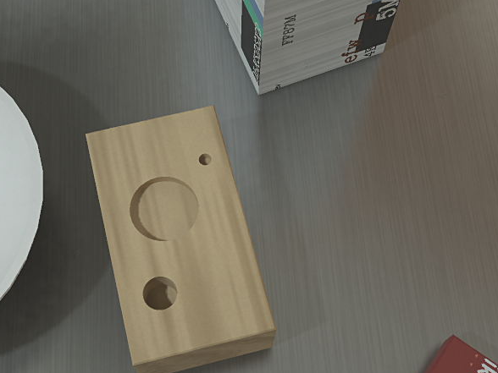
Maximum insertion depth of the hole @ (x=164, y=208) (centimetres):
0.4
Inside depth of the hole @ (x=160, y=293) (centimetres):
1.1
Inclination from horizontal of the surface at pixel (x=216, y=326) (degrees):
0
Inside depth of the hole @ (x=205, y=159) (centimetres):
0.3
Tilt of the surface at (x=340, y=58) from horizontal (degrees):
90
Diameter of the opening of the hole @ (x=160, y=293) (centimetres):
1.1
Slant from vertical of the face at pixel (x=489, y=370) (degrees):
90
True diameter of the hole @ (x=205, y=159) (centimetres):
0.4
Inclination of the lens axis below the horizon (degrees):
68
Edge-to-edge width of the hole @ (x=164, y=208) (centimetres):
2.3
